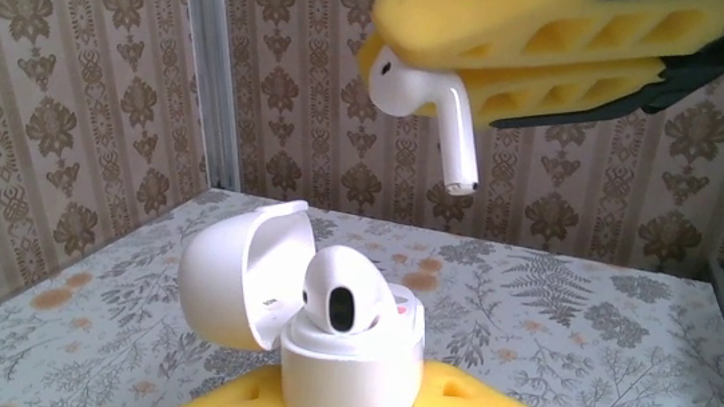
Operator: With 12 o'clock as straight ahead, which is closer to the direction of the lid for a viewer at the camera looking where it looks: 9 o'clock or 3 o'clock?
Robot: 9 o'clock
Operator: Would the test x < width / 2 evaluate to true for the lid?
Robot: yes
